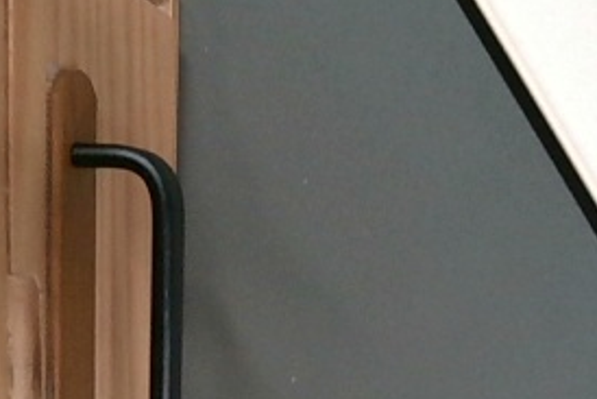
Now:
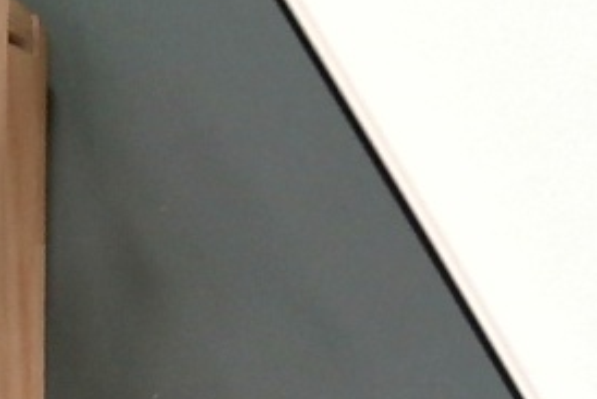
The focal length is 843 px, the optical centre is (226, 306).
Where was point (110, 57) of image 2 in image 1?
[248, 18]
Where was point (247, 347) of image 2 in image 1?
[393, 326]
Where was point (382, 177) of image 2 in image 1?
[545, 145]
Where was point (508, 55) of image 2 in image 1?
out of view
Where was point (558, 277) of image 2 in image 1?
out of view
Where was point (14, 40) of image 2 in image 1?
out of view
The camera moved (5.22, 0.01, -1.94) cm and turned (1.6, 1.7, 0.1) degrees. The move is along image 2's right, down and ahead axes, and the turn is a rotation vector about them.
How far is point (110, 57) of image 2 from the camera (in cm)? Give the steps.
Match in image 1: (248, 18)
Lens distortion: small
With the camera's turn undone = (248, 18) rotated by (-1.6, -1.7, -0.1) degrees = (222, 44)
Shift in x = 222 - 110 = 112 px
Pixels from centre = 222 - 226 = -4 px
Depth = (focal length · move right - pixels from centre · move ahead) / shift = (843 · 5.22 - (-4) · (-1.94)) / 112 = (4400.46 - 7.76) / 112 = 4392.7 / 112 = 39.2 cm
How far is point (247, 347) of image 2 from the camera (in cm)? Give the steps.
Match in image 1: (393, 326)
Lens distortion: small
With the camera's turn undone = (393, 326) rotated by (-1.6, -1.7, -0.1) degrees = (367, 349)
Shift in x = 367 - 247 = 120 px
Pixels from centre = 367 - 226 = 141 px
Depth = (focal length · move right - pixels from centre · move ahead) / shift = (843 · 5.22 - 141 · (-1.94)) / 120 = (4400.46 - (-273.54)) / 120 = 4674 / 120 = 39.0 cm
